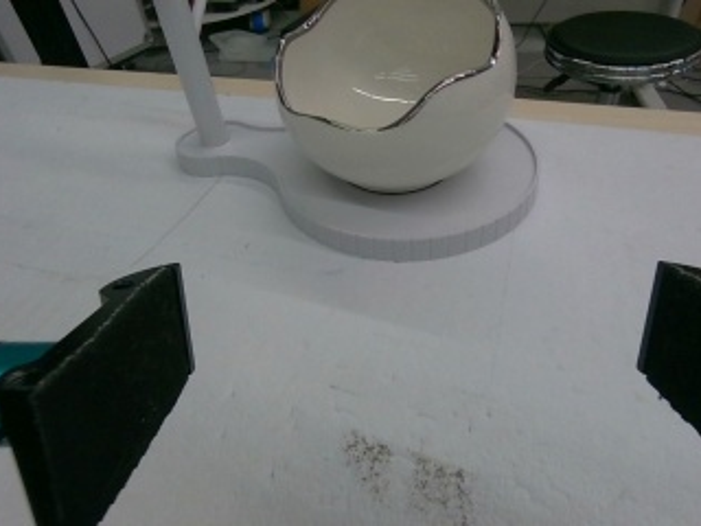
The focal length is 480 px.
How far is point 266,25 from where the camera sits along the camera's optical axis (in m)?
2.816

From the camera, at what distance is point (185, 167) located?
13.59 inches

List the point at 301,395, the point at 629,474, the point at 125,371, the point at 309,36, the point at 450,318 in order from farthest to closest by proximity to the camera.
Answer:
the point at 309,36, the point at 450,318, the point at 301,395, the point at 629,474, the point at 125,371

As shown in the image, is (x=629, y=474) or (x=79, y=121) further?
(x=79, y=121)

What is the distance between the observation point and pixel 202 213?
31.0 centimetres

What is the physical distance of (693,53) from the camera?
0.938m

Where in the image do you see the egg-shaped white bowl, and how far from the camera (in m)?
[399, 93], 0.318 m

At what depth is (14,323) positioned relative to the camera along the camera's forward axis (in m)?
0.253

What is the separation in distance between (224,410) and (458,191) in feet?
0.582

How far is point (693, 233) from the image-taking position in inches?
10.14

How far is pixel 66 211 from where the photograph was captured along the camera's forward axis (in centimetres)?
32.4

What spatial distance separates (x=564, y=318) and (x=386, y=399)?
0.309 ft

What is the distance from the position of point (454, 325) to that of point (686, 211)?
0.165 m

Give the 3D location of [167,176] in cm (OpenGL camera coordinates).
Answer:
(-13.1, 6.2, -34.6)

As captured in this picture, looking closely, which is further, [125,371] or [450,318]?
[450,318]

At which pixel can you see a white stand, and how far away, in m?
[423, 213], 0.271 m

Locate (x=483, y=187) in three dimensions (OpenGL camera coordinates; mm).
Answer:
(80, 45, -284)

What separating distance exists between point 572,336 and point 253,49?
2.791 meters

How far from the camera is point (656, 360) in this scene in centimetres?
8.8
